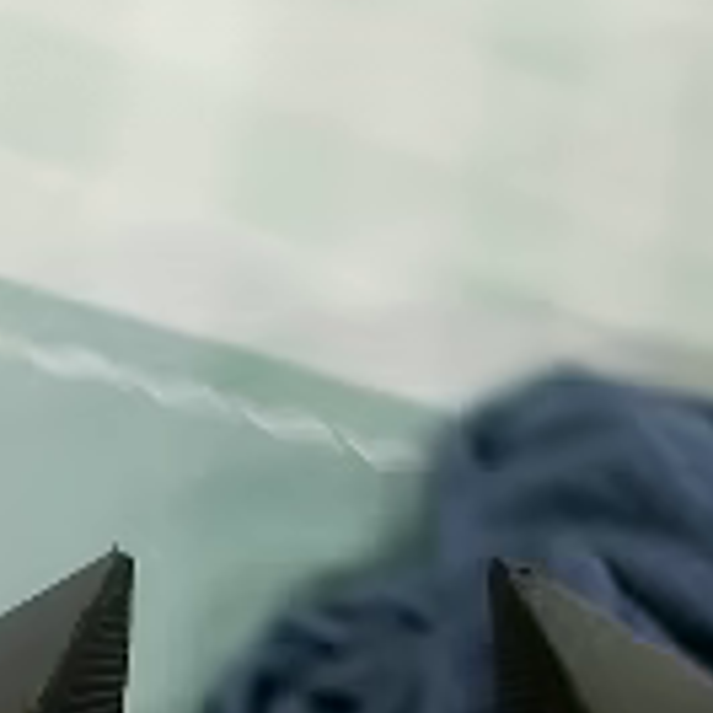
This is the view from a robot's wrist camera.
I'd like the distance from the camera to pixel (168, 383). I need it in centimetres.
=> 39.1
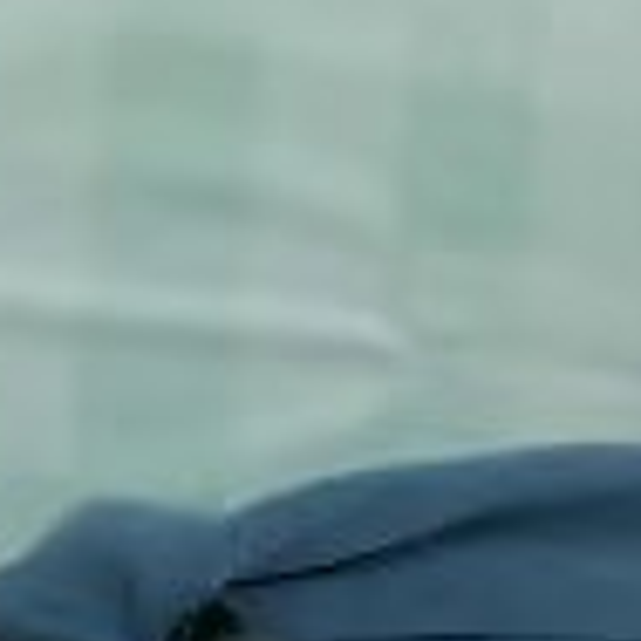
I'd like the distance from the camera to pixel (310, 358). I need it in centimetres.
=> 37.8
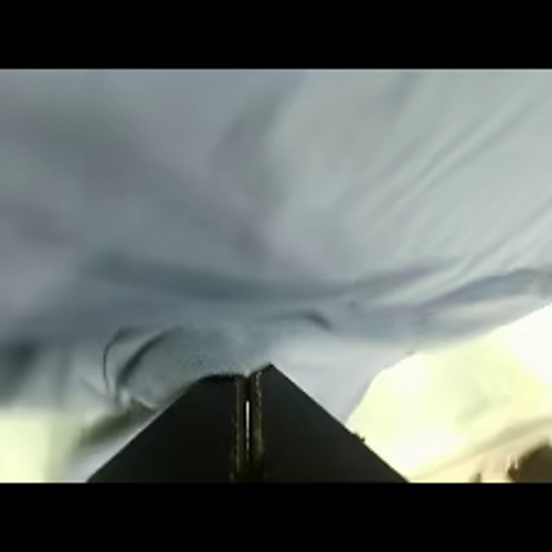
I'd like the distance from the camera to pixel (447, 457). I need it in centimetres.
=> 50.5
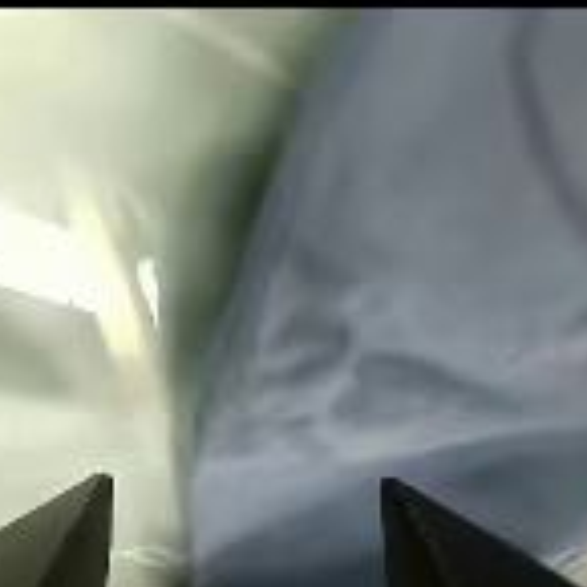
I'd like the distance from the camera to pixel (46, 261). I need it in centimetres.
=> 17.6
